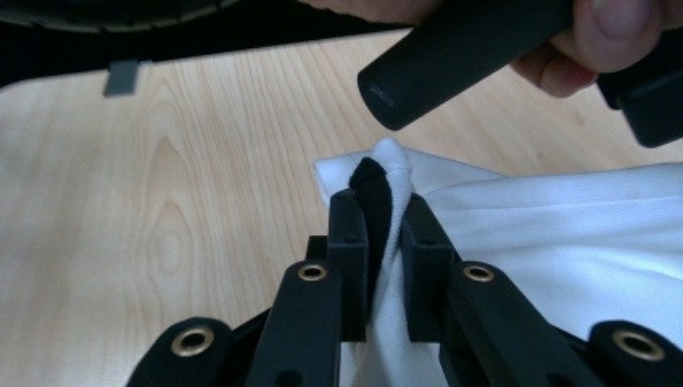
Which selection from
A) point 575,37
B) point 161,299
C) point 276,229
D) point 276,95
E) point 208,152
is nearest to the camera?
point 575,37

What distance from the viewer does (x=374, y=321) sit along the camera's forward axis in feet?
0.27

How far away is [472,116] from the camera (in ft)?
0.82

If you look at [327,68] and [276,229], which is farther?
[327,68]

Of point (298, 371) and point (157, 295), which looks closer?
point (298, 371)

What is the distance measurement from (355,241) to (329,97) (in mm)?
203

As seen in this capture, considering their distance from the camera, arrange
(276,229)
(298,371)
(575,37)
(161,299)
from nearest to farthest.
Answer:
(298,371), (575,37), (161,299), (276,229)

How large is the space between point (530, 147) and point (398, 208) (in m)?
0.18

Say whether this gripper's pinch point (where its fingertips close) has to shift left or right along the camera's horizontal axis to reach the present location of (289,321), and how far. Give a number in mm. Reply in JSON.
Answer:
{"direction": "left", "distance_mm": 17}

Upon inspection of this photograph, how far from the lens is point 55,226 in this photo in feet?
0.61

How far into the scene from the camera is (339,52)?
304 millimetres

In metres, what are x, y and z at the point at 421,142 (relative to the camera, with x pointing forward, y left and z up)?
(0.232, -0.053, 0.033)

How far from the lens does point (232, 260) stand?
0.17 meters

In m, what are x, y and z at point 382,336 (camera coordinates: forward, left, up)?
(0.081, -0.010, -0.033)

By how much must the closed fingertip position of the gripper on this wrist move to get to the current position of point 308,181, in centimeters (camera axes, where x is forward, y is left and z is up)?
(9.6, 2.8, 1.3)

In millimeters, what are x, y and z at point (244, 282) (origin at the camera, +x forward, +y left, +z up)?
(166, 46, -43)

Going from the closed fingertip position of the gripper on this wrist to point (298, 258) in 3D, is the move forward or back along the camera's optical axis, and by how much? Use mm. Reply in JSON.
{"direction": "forward", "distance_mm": 63}

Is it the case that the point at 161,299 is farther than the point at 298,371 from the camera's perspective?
Yes

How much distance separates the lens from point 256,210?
0.19m

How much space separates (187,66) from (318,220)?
0.19m

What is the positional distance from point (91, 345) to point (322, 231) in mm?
113

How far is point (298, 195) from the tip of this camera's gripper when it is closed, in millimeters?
95

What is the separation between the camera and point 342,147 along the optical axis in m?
0.23

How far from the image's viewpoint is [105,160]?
21.7 centimetres

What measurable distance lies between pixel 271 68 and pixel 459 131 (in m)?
0.16

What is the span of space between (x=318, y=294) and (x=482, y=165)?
0.608 ft

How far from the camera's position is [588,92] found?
0.27 meters
